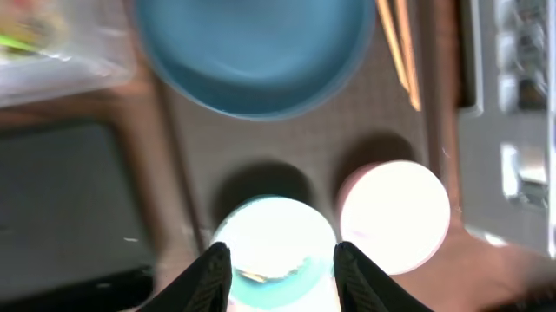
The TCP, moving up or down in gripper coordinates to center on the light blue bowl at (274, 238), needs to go 6 inches down.
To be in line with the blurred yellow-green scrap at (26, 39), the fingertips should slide 7 inches to the left.
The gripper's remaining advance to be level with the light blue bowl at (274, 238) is 6 inches.
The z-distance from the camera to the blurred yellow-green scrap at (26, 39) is 8 inches.
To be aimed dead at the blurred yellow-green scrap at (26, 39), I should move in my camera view up.
